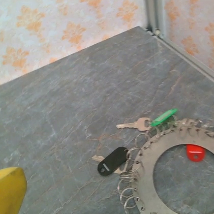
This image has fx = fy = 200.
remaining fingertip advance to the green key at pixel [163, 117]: 18 centimeters
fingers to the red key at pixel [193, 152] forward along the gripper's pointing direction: 13 centimeters
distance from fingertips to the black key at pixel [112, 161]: 18 centimeters
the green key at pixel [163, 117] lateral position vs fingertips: Right: 6 centimeters
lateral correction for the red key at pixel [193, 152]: Right
